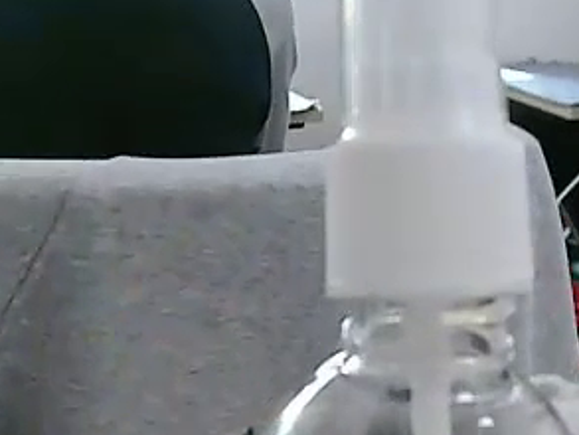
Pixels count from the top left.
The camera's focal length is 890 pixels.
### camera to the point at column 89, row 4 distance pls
73.9 centimeters.

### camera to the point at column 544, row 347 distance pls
59.7 centimeters.

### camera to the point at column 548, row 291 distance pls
58.9 centimeters.

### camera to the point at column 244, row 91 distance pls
77.3 centimeters.

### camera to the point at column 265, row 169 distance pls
48.9 centimeters.

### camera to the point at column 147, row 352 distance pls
49.1 centimeters.

